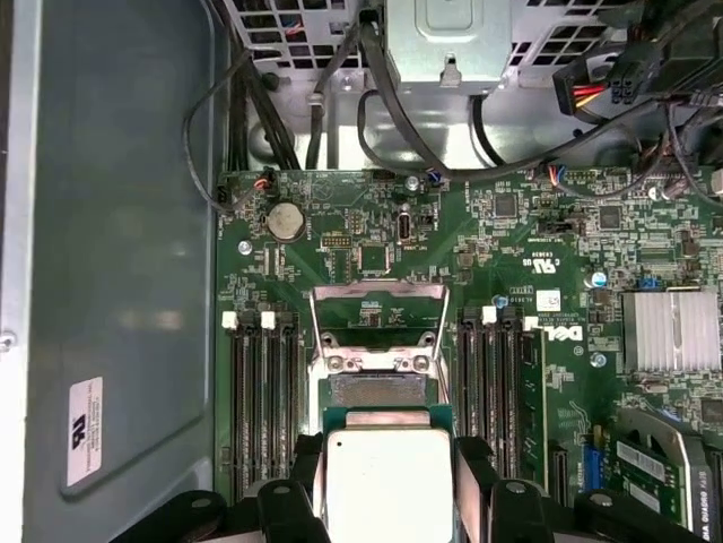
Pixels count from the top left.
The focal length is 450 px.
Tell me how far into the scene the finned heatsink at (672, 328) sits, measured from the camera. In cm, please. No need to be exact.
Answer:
23 centimeters
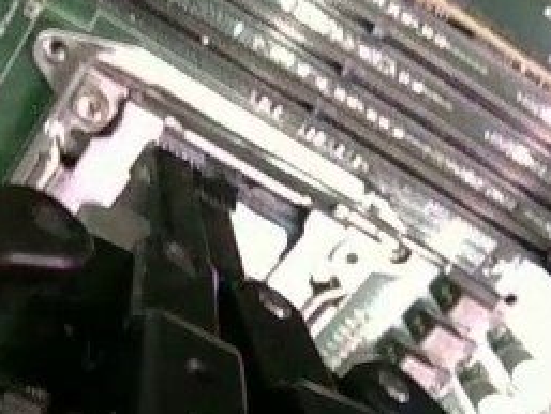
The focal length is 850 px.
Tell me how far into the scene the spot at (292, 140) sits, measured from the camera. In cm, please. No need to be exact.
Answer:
19 centimeters
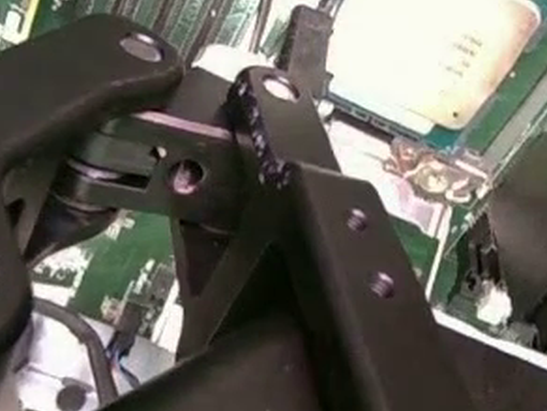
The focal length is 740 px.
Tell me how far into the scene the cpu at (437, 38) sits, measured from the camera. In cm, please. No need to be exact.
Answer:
17 centimeters
